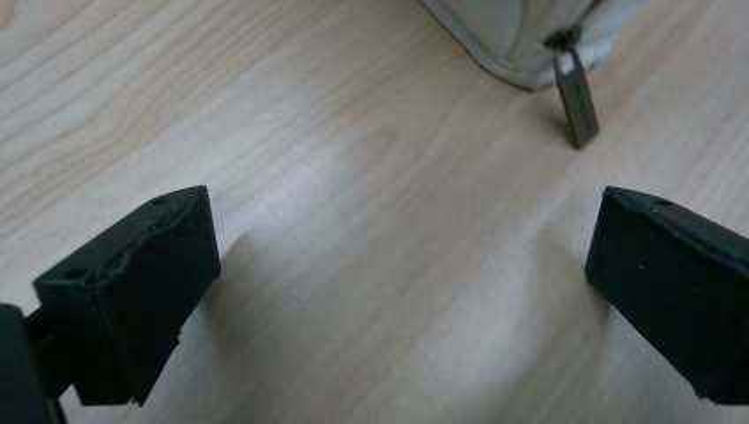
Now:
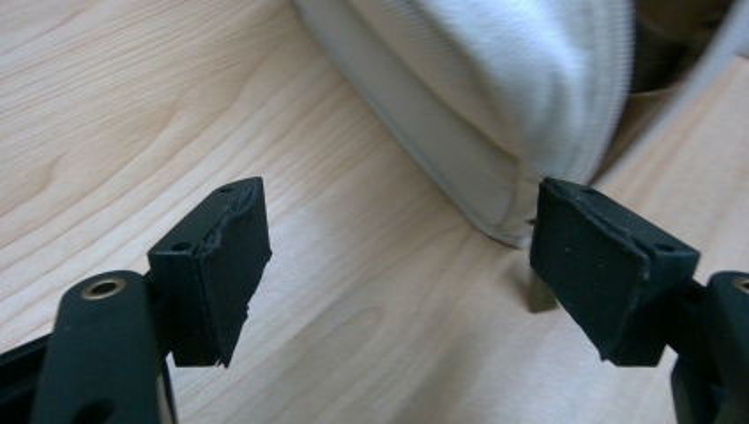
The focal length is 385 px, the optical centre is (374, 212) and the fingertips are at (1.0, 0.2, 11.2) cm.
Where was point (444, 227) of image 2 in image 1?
[446, 57]
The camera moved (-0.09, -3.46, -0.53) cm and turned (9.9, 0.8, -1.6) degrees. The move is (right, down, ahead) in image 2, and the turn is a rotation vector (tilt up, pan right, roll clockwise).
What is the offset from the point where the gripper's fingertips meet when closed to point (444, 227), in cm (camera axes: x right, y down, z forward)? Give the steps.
In image 1: (446, 57)
Lens distortion: small
With the camera's turn undone = (446, 57) rotated by (-9.9, -0.8, 1.6) degrees = (440, 132)
Parallax in y = 132 - 227 = -95 px
Pixels from centre = 132 - 212 = -80 px
Depth = (focal length · move down - pixels from centre · move ahead) / parallax = (385 · (-3.46) - (-80) · (-0.53)) / (-95) = (-1332.1 - 42.4) / (-95) = -1374.5 / (-95) = 14.5 cm
Right of the camera = (x - centre x) · depth / focal length = (444 - 374) · 14.5 / 385 = 2.6 cm
Down from the camera = (y - centre y) · depth / focal length = (227 - 212) · 14.5 / 385 = 0.6 cm
From the fingertips = (right, down, depth) - fingertips = (2.6, 0.6, 14.5) - (1.0, 0.2, 11.2) = (1.6, 0.4, 3.3) cm
If I closed now, would that point be between the fingertips? no
